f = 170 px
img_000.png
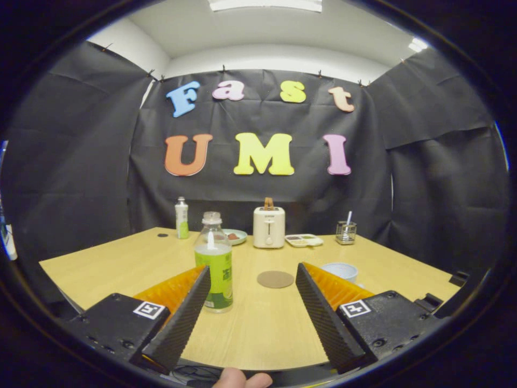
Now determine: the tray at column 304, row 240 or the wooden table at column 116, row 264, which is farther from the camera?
the tray
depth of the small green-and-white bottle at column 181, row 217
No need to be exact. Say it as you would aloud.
twenty-eight inches
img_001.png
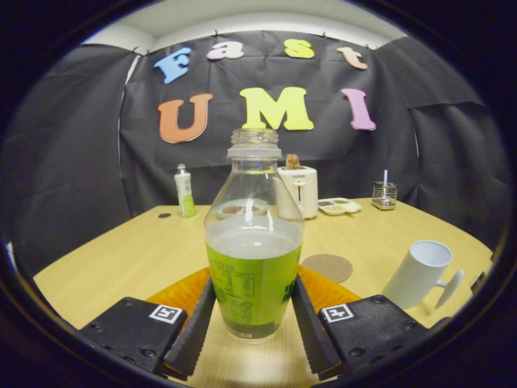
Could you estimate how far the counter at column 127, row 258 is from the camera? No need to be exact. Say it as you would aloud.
eleven inches
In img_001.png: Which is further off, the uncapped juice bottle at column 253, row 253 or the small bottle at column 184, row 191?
the small bottle
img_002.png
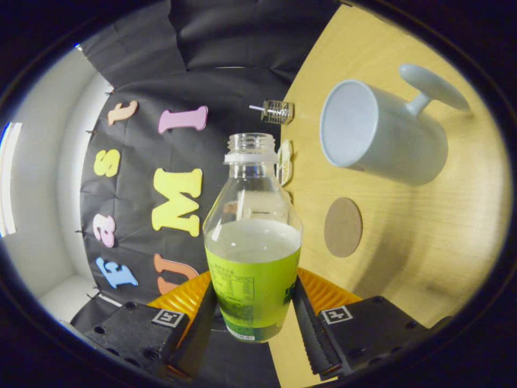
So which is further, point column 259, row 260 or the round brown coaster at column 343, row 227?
the round brown coaster at column 343, row 227
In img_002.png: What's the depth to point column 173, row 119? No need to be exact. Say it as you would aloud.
thirty inches
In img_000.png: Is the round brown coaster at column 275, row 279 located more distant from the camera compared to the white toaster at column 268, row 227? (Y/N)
N
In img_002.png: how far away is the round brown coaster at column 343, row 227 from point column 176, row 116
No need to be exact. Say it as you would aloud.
thirty-six inches
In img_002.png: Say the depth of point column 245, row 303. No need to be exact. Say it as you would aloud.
three inches
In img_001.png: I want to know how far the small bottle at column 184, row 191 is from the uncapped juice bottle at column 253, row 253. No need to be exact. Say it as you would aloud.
twenty-two inches
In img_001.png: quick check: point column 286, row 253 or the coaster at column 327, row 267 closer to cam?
point column 286, row 253
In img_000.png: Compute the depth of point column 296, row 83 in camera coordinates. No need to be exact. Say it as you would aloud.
forty-one inches
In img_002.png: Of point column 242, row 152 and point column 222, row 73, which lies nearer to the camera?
point column 242, row 152
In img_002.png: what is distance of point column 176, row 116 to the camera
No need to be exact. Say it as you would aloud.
thirty inches
